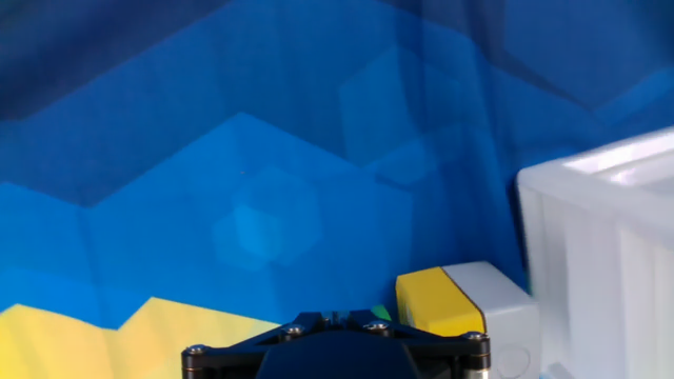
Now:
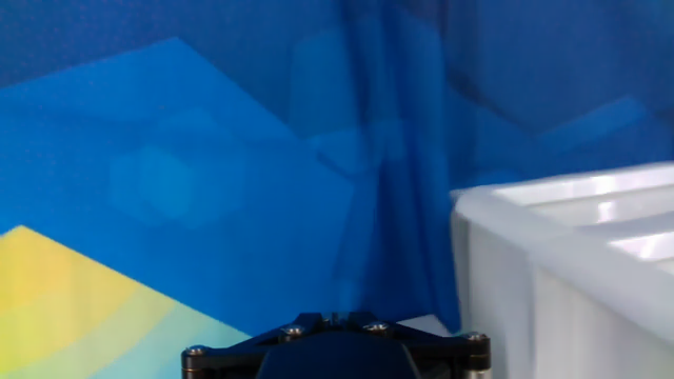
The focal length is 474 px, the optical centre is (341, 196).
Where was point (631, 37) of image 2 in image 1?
[657, 45]
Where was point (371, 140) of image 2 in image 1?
[443, 184]
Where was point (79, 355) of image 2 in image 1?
out of view
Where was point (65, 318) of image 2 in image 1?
hidden
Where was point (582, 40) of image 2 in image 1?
[614, 58]
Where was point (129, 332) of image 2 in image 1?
hidden
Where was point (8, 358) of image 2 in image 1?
out of view
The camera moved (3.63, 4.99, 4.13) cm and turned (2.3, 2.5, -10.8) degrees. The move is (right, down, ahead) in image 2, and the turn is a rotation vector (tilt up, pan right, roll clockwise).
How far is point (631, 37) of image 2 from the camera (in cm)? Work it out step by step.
Match in image 1: (657, 45)
Lens distortion: small
With the camera's turn undone = (657, 45) rotated by (-2.3, -2.5, 10.8) degrees = (645, 127)
Parallax in y = 127 − 37 = 90 px
Pixels from centre = 127 − 196 = -69 px
Depth = (focal length × move down − pixels from centre × move ahead) / parallax = (474 × 4.99 − (-69) × 4.13) / 90 = (2365.26 − (-284.97)) / 90 = 2650.23 / 90 = 29.4 cm
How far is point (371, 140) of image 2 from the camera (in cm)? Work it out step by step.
Match in image 1: (443, 184)
Lens distortion: small
With the camera's turn undone = (443, 184) rotated by (-2.3, -2.5, 10.8) degrees = (420, 220)
Parallax in y = 220 − 140 = 80 px
Pixels from centre = 220 − 196 = 24 px
Depth = (focal length × move down − pixels from centre × move ahead) / parallax = (474 × 4.99 − 24 × 4.13) / 80 = (2365.26 − 99.12) / 80 = 2266.14 / 80 = 28.3 cm
